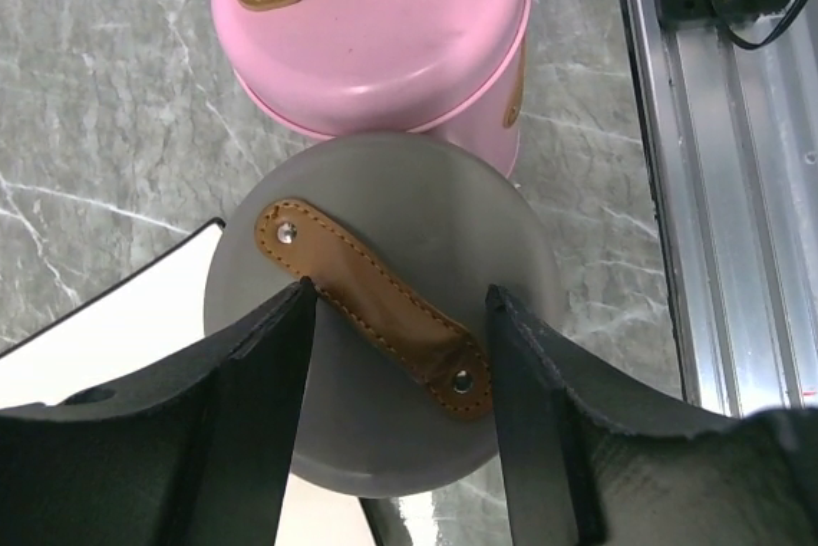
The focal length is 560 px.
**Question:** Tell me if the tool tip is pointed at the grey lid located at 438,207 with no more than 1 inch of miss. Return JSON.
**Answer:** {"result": true}

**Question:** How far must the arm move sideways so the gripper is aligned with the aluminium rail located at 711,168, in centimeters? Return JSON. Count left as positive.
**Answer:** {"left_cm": -16.3}

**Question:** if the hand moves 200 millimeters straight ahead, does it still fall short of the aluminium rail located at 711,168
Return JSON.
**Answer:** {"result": false}

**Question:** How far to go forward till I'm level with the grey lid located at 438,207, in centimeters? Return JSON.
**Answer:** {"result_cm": 2.4}

